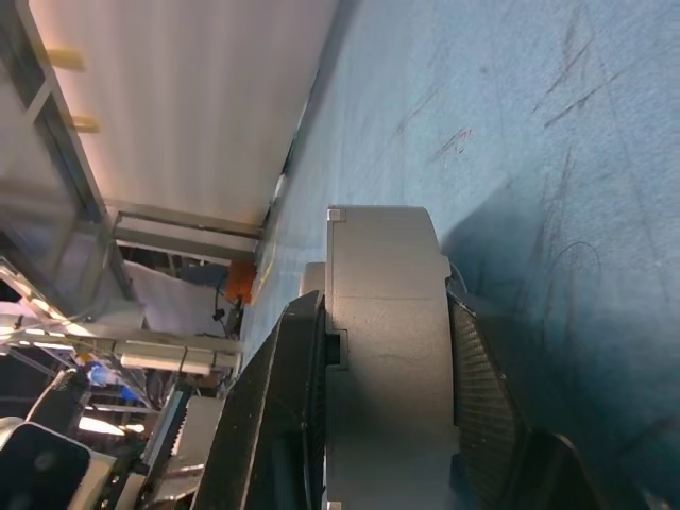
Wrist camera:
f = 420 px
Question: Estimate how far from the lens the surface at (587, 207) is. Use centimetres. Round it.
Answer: Approx. 10 centimetres

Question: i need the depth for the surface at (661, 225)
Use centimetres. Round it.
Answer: Approx. 8 centimetres

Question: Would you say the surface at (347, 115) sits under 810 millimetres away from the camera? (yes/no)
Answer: Yes

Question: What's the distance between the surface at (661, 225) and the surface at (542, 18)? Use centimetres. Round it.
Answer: Approx. 8 centimetres

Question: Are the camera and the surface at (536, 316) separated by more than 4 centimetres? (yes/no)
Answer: Yes

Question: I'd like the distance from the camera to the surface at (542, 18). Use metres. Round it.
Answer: Approx. 0.13 metres

